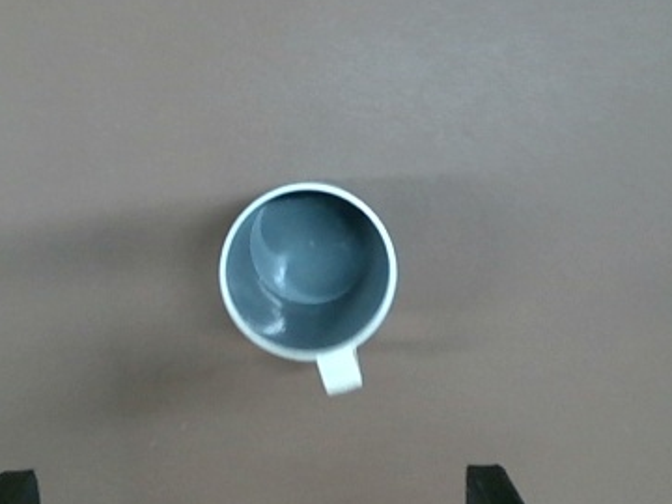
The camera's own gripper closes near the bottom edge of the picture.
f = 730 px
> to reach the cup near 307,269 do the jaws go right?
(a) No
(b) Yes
b
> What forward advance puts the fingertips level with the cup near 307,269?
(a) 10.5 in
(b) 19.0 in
a
